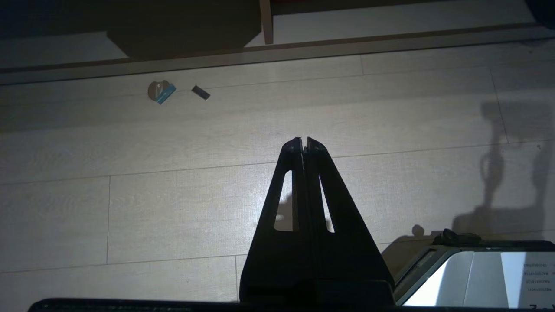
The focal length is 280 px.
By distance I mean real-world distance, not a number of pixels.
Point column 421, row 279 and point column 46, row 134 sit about 84.8 cm from each other.
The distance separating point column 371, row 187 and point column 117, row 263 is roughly 59.2 cm.
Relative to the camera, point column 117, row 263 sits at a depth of 62.0 cm.
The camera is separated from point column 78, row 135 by 68.0 cm.
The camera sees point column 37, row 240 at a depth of 63.8 cm.
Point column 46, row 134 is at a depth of 68.3 cm.
